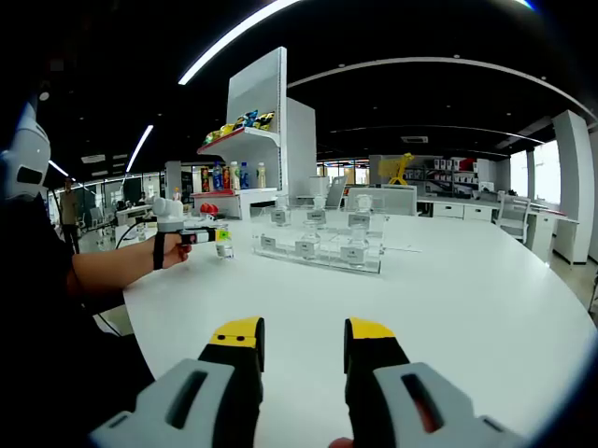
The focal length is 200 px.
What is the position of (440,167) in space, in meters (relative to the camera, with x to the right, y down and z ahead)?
(3.793, -1.619, 4.463)

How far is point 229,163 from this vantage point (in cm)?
151.6

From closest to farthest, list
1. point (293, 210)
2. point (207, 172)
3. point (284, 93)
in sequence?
point (293, 210)
point (284, 93)
point (207, 172)

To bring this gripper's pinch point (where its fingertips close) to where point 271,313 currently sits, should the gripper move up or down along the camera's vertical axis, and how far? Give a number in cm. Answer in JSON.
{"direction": "down", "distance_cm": 7.6}

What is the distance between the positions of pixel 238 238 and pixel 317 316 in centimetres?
50.9

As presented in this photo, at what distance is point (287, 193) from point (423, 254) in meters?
1.02

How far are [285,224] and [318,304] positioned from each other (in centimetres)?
27.9

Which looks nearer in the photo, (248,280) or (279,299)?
(279,299)

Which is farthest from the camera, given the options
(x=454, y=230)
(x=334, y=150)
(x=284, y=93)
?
(x=334, y=150)

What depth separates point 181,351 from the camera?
6.58 inches

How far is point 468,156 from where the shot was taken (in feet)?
12.96

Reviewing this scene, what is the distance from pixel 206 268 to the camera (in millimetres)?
424

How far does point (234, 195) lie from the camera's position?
3.440ft

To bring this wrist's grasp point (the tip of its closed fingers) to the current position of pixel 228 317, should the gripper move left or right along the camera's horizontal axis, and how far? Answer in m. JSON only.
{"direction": "left", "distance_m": 0.126}

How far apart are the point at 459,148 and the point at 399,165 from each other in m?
3.80

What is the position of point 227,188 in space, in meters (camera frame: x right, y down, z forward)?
(-0.540, -0.250, 1.253)

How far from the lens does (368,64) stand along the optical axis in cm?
201.9

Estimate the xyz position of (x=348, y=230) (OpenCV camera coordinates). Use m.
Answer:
(0.093, 0.012, 0.436)

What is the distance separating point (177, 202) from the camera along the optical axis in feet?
1.20

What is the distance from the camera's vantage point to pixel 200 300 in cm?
28.9

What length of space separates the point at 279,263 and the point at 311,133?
144.45 inches

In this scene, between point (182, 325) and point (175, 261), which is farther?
point (175, 261)

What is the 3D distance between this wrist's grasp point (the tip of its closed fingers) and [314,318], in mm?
148

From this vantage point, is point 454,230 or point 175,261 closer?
point 175,261

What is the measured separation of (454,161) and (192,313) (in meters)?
6.11

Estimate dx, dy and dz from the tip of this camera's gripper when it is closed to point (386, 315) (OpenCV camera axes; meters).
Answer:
(0.104, 0.075, 0.119)

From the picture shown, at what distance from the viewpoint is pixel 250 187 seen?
4.578 feet
